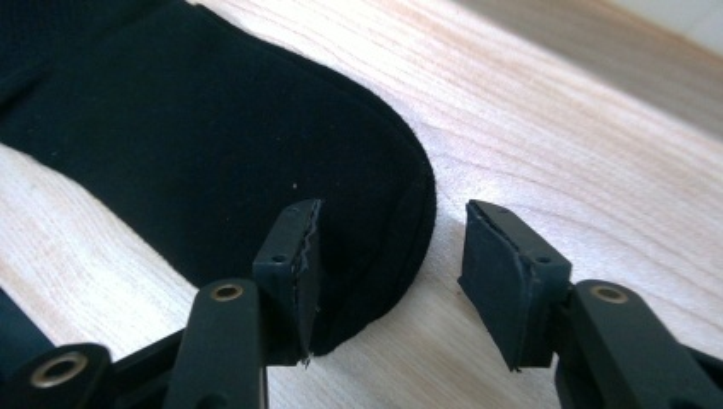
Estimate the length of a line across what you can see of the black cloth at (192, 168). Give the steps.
Physical span ≈ 8.6 cm
Edges: (150, 243), (264, 43)
Span in the image = √((264 - 150)² + (243 - 43)²) = 230 px
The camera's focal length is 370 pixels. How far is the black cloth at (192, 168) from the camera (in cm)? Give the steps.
Depth = focal length · physical span / span in the image = 370 · 8.6 / 230 = 13.8 cm
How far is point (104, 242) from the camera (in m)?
0.139
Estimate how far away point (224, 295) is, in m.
0.070
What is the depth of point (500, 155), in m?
0.122
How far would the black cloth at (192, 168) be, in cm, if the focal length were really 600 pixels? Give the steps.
Depth = focal length · physical span / span in the image = 600 · 8.6 / 230 = 22.4 cm
